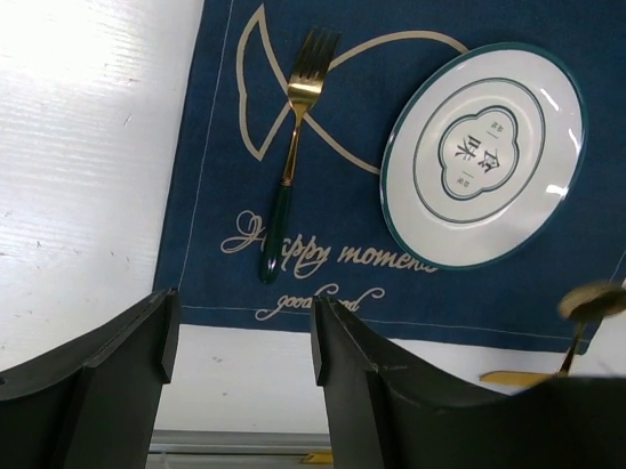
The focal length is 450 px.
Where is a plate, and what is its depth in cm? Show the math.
Pixel: (484, 147)
Edges: (408, 252), (556, 58)
Size in pixels = sqrt((556 - 408)^2 + (252 - 58)^2) = 244 px
True size ≈ 18.1 cm
Distance from the camera = focal length * true size / size in pixels = 450 * 18.1 / 244 = 33.4 cm
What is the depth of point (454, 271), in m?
0.406
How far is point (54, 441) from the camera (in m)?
0.070
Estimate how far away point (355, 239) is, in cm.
37.2
